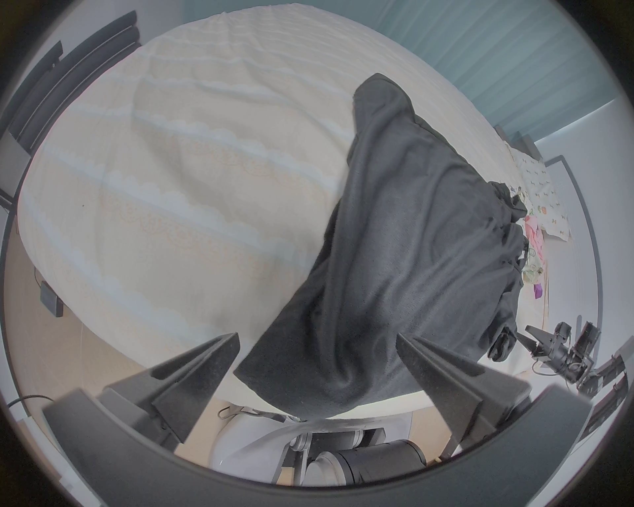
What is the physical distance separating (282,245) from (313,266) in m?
0.03

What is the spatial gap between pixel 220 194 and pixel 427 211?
19.8 centimetres

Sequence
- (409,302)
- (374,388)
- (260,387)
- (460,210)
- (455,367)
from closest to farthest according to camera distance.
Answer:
(455,367), (260,387), (374,388), (409,302), (460,210)

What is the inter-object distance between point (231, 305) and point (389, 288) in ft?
0.39

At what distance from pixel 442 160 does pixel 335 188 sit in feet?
0.67

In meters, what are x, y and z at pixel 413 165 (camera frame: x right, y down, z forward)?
(0.115, -0.105, 0.173)

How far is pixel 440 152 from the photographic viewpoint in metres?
0.21

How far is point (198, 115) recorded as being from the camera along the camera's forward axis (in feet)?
0.38

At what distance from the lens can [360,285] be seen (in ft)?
0.40

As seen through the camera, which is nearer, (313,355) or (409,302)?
(313,355)

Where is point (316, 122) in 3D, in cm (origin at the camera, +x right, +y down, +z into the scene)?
(0.0, -13.6, 15.2)

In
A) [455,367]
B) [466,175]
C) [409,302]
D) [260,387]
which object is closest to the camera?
[455,367]

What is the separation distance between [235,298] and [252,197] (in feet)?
0.24

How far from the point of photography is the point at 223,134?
0.12m

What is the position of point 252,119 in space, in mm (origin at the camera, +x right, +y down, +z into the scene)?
(-61, -128, 132)

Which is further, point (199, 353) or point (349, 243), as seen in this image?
point (349, 243)

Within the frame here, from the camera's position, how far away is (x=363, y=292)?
0.403 feet

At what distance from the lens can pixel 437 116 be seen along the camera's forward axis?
26.9 centimetres

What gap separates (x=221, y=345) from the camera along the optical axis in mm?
73

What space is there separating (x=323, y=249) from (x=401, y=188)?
106mm

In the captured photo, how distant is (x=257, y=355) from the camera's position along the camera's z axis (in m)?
0.10

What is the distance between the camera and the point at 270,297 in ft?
0.37

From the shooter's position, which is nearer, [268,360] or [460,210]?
[268,360]
